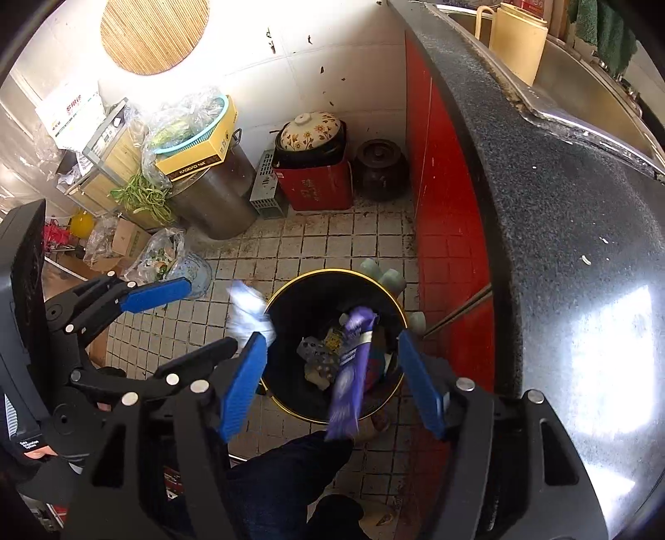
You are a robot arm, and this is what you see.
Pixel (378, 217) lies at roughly 1.008 m from the camera.
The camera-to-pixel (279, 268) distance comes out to 1.008 m.
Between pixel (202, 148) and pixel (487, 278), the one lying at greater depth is pixel (202, 148).
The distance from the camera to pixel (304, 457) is 0.414 m.
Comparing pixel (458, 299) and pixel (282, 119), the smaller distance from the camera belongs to pixel (458, 299).
